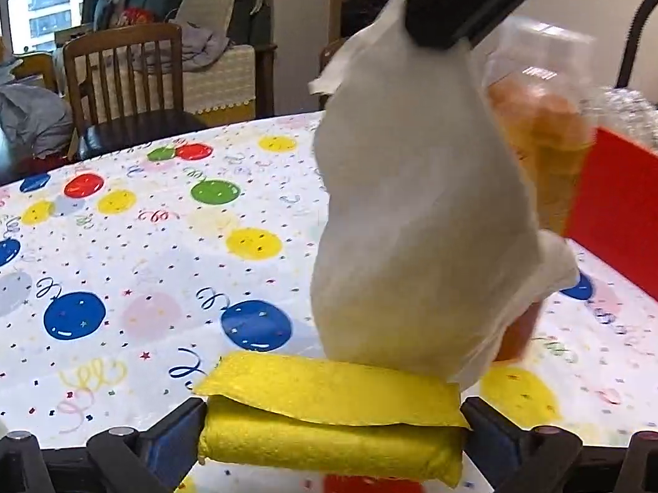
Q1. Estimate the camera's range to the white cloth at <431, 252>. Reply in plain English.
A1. I'd estimate 123 mm.

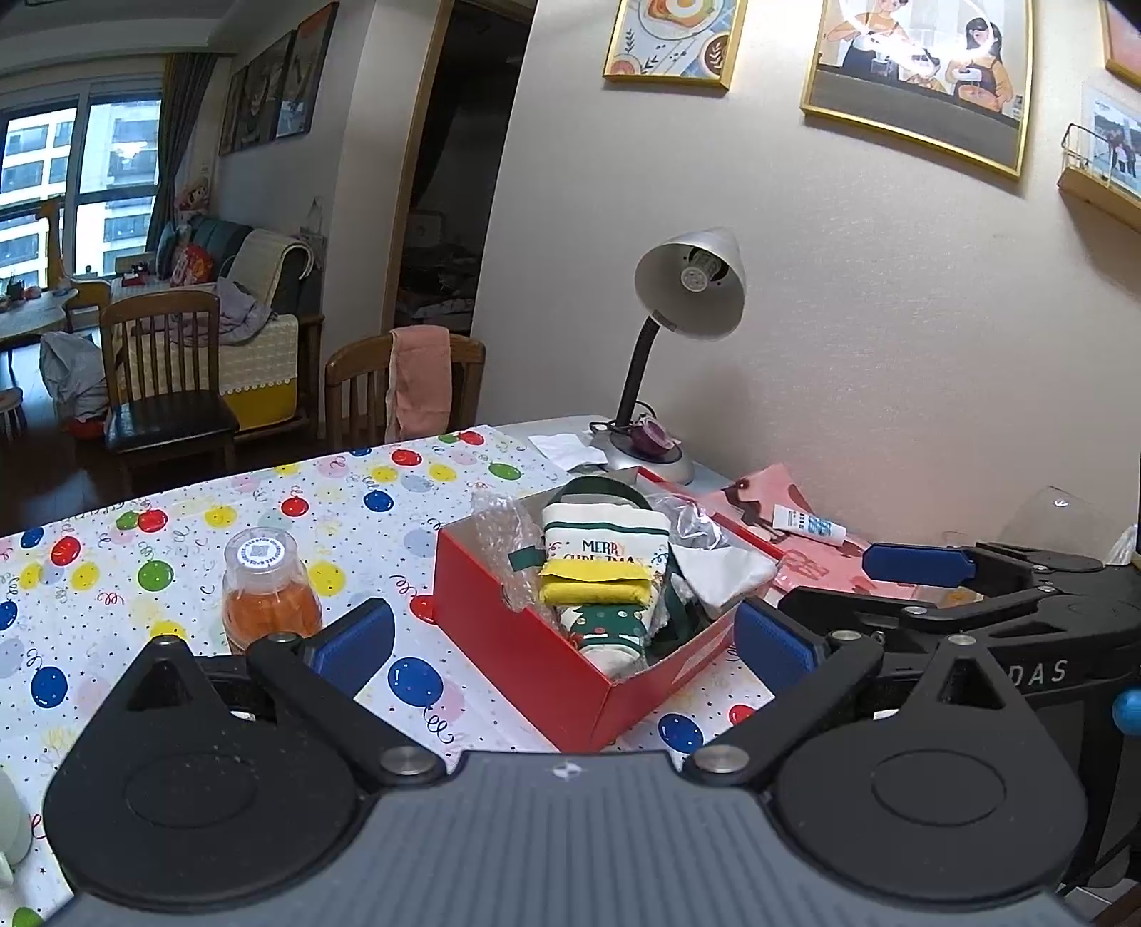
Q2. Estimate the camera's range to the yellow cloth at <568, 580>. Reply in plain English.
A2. I'd estimate 406 mm.

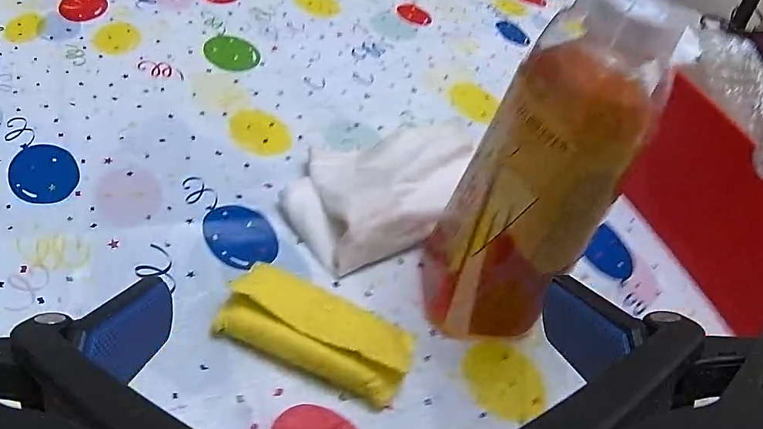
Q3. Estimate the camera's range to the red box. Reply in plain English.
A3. I'd estimate 297 mm.

